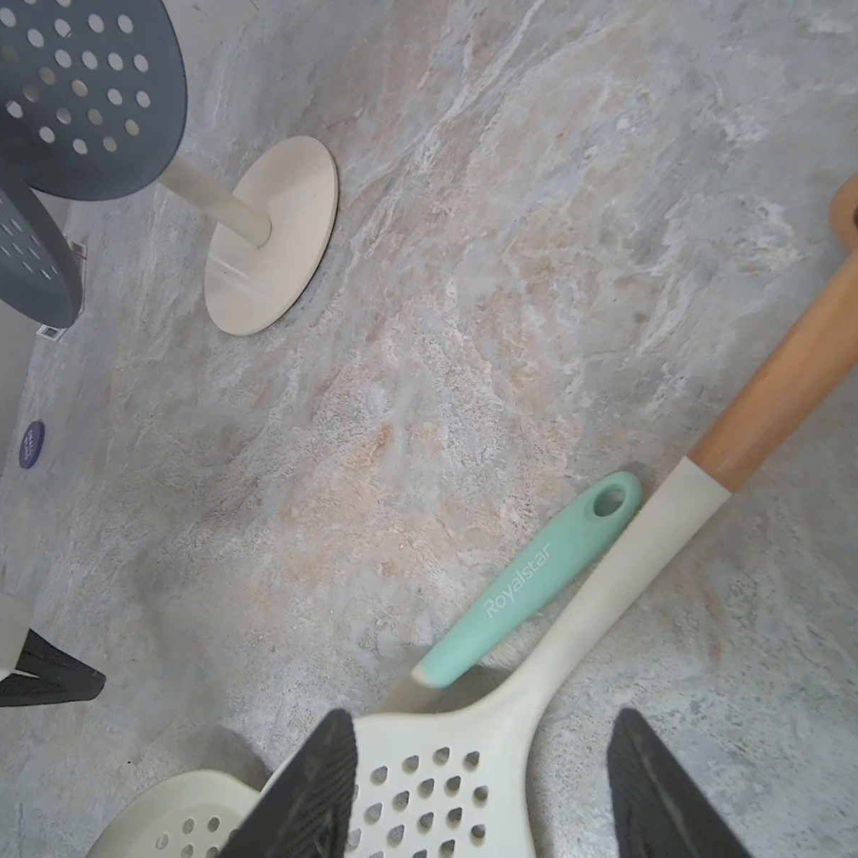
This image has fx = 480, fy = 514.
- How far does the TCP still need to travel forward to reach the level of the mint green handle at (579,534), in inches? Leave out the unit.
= 3.6
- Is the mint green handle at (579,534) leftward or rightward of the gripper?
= right
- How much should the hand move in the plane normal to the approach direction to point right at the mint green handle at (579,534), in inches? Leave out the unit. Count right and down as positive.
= 1.5, 0.8
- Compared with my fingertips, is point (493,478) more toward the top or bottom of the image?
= top
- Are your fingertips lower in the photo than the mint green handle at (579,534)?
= yes
